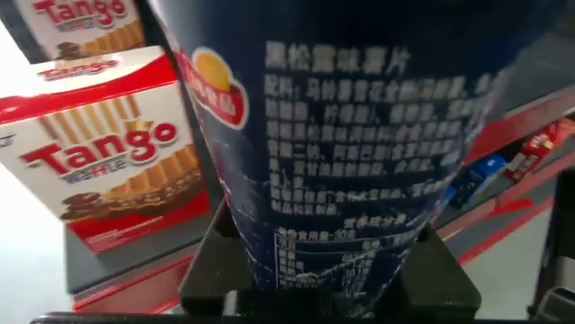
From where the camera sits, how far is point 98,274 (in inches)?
9.19

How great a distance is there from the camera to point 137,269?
0.781 ft

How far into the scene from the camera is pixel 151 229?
9.97 inches

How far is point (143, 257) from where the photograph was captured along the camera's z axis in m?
0.244

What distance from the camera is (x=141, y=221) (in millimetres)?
242
